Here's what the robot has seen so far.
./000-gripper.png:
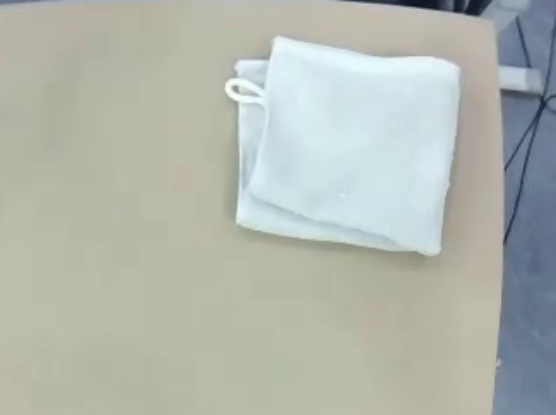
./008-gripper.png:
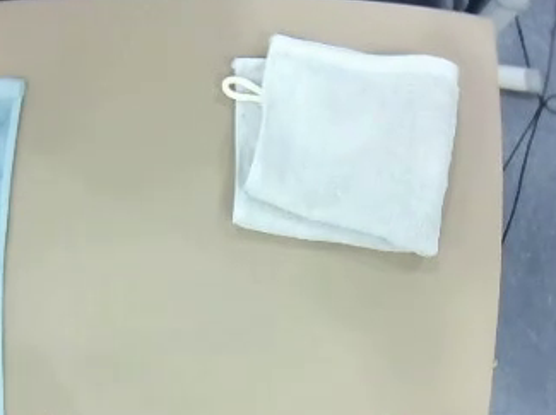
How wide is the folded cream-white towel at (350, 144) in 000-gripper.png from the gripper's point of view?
About 18.9 cm
